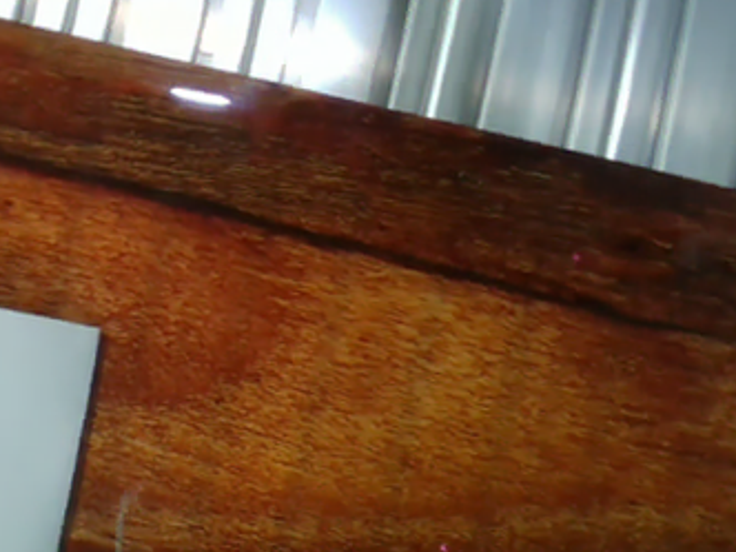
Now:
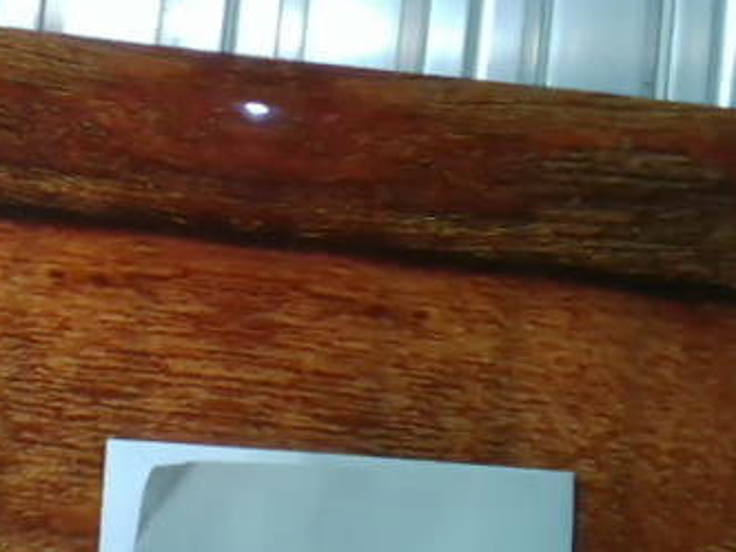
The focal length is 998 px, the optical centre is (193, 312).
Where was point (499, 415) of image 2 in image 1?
[56, 282]
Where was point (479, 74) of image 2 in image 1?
[74, 29]
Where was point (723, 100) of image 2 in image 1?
[253, 72]
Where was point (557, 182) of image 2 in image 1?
[120, 116]
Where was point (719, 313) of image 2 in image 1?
[226, 226]
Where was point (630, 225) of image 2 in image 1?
[169, 154]
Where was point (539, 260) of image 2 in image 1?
[100, 172]
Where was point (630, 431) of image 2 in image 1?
[149, 304]
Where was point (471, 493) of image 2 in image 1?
[25, 337]
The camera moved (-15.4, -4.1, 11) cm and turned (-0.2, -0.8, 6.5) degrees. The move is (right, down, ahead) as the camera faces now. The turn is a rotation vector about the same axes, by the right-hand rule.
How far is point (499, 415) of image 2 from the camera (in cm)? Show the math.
Same point in image 1: (56, 282)
Lens distortion: small
Without the rotation = (56, 282) rotated by (0.2, 0.8, -6.5) degrees = (67, 293)
Shift in x = 67 - 499 = -432 px
Pixels from centre = 67 - 193 = -126 px
Depth = (focal length × move right - pixels from centre × move ahead) / shift = (998 × (-15.4) - (-126) × 11) / (-432) = (-15369.2 - (-1386)) / (-432) = -13983.2 / (-432) = 32.4 cm
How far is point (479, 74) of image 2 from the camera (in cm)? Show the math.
Same point in image 1: (74, 29)
Lens distortion: small
Without the rotation = (74, 29) rotated by (0.2, 0.8, -6.5) degrees = (57, 40)
Shift in x = 57 - 479 = -422 px
Pixels from centre = 57 - 193 = -136 px
Depth = (focal length × move right - pixels from centre × move ahead) / shift = (998 × (-15.4) - (-136) × 11) / (-422) = (-15369.2 - (-1496)) / (-422) = -13873.2 / (-422) = 32.9 cm
